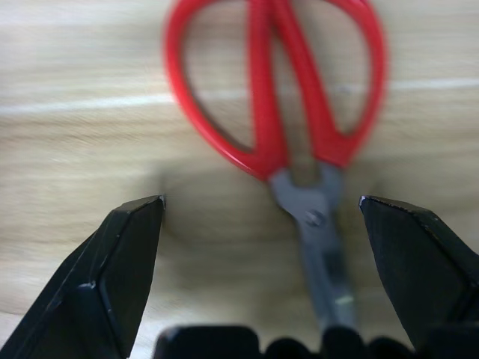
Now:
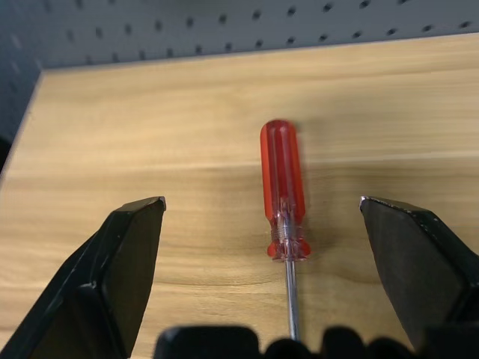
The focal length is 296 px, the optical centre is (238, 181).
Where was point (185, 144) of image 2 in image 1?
out of view
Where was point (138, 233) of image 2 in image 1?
on the gripper
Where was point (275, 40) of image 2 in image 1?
out of view
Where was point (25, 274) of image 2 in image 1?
out of view
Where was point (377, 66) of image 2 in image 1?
out of view
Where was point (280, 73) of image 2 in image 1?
out of view
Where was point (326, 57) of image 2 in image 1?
out of view
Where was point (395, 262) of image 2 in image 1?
on the gripper
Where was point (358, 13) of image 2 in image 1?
out of view
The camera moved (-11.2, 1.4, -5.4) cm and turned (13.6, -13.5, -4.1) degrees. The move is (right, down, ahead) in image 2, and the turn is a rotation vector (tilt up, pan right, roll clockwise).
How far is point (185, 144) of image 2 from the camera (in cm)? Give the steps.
In image 1: out of view, so can't triangulate
Depth by eye ≈ 21.1 cm
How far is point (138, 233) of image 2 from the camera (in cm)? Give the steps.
In image 1: it moves with the camera, so can't triangulate
Depth by eye ≈ 7.8 cm
